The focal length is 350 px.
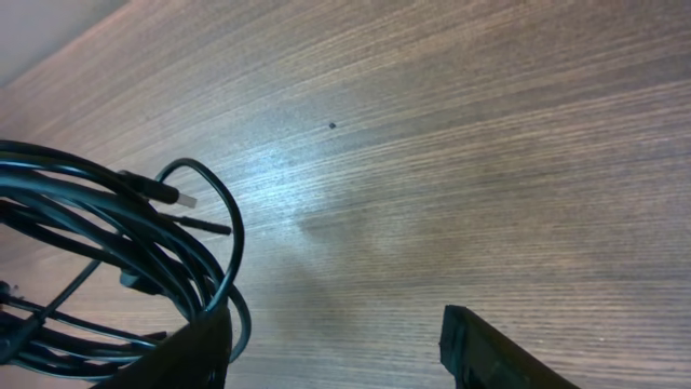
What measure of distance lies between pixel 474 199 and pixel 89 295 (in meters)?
0.447

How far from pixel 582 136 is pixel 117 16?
480 millimetres

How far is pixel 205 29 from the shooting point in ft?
1.097

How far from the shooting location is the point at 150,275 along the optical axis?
5.93 inches

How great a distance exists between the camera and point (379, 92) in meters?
0.251

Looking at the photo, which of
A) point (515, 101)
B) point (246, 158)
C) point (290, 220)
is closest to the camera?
point (515, 101)

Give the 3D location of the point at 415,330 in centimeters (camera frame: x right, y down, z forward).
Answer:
(4.9, 9.2, 23.5)

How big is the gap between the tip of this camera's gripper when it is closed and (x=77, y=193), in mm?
105

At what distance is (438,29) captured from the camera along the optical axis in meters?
0.233

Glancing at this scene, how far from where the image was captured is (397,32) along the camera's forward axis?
0.807 feet

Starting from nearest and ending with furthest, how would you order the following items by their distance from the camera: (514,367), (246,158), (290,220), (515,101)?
(514,367)
(515,101)
(290,220)
(246,158)

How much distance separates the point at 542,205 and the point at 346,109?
14.7 cm

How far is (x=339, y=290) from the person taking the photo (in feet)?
0.858

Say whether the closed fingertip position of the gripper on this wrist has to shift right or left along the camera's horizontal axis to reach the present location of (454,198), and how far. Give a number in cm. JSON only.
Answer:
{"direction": "right", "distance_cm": 7.2}

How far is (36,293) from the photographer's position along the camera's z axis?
1.551ft

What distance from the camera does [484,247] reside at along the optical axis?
0.711 ft

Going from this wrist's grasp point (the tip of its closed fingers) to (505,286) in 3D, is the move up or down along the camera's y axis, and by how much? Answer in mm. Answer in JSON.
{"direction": "down", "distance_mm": 21}

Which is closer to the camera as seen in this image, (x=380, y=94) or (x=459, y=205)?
(x=459, y=205)

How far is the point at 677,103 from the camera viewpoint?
177 mm

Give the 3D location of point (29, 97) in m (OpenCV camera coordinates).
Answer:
(-0.446, -0.137, 0.495)

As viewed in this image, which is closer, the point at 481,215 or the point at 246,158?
the point at 481,215

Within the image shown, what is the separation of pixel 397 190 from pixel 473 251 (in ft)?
0.206

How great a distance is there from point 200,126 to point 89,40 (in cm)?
23.7

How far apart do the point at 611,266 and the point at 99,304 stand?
488 mm

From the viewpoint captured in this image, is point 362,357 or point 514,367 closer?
point 514,367

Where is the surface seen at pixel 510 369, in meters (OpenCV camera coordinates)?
(0.030, 0.031, 0.062)

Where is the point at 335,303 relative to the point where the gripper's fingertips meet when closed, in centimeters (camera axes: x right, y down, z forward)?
(-0.5, 4.7, 16.8)
